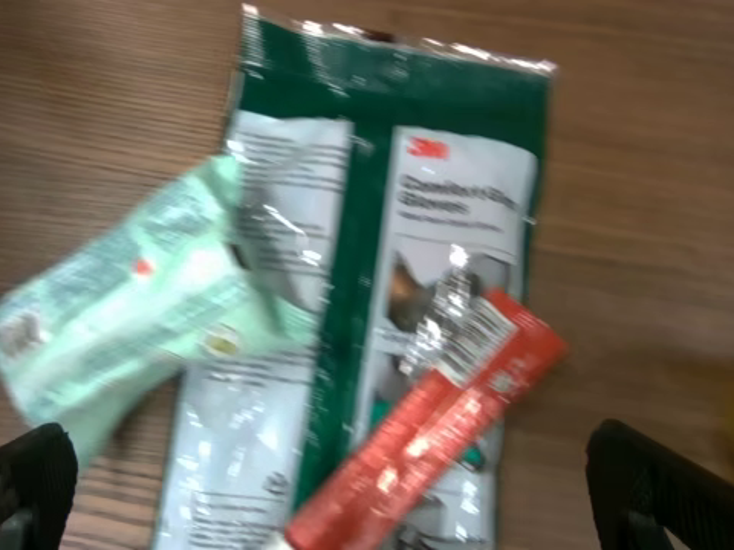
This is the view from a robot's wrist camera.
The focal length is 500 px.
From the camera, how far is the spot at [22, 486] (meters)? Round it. around 0.07 meters
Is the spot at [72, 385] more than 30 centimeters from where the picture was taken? no
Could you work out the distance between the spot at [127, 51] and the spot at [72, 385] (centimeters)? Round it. around 15 centimeters
